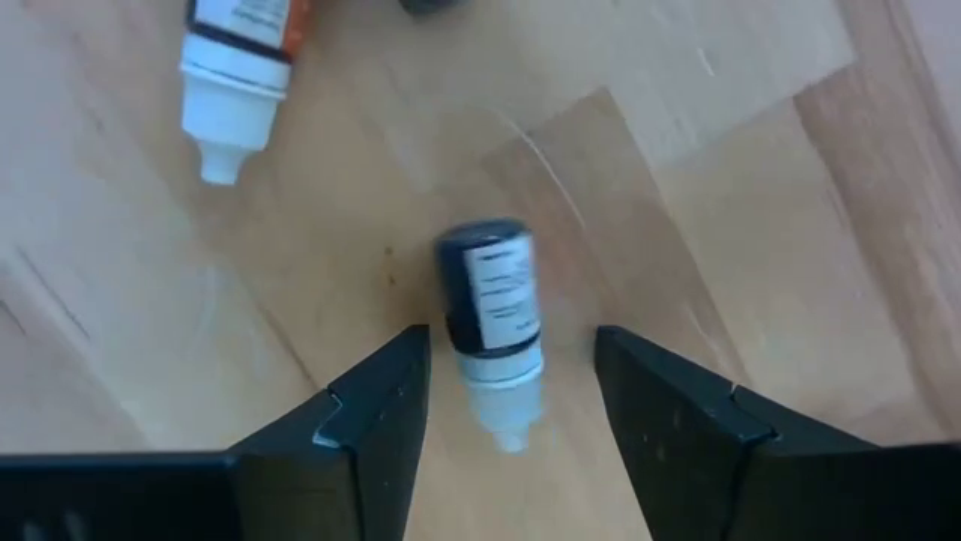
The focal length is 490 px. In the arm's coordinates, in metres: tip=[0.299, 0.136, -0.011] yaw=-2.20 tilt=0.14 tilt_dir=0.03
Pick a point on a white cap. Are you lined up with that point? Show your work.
White cap: pixel (506, 400)
Going straight down, the gripper lands at: (526, 354)
Error right in the image ≈ -0.003 m
Error up in the image ≈ -0.006 m
Image right, in the arm's axes = (cos(yaw), sin(yaw)) = (cos(-2.20), sin(-2.20)) = (-0.589, -0.808)
Image up, in the arm's axes = (-sin(yaw), cos(yaw)) = (0.808, -0.589)
Move = error right · image right + error up · image up = -0.003 · (-0.589, -0.808) + (-0.006) · (0.808, -0.589) = (-0.003, 0.006) m
New position = tip + move = (0.299, 0.136) + (-0.003, 0.006) = (0.296, 0.142) m
Distance to move = √((-0.003)² + 0.006²) = 0.007 m
Lined up (within 0.02 m)? 0.007 < 0.02, so yes
